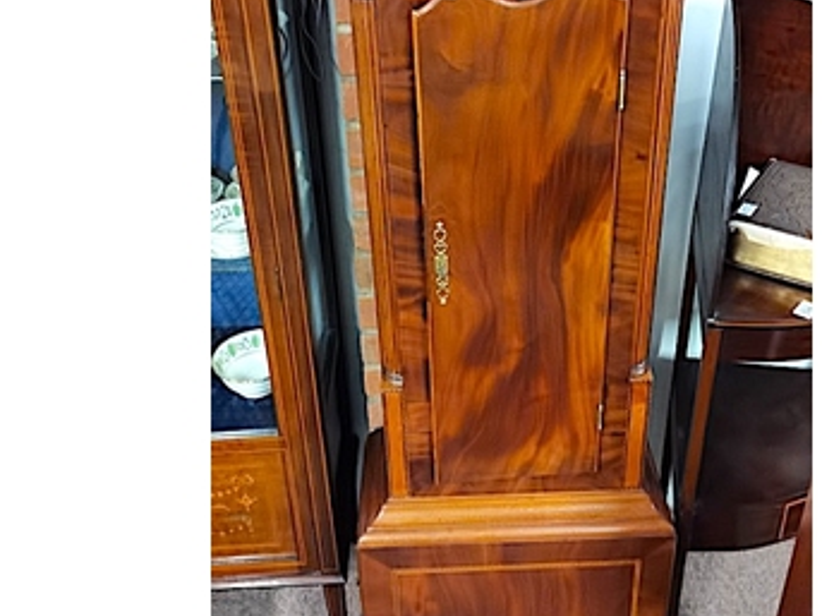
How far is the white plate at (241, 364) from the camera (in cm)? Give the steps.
Edge pixels: (251, 328), (251, 400)
Physical size ≈ 10.3 cm
Size in the image = 400 − 328 = 72 px
Focal length ≈ 1010 px
Distance = focal length × physical size ÷ size in the image = 1010 × 10.3 ÷ 72 = 144.5 cm
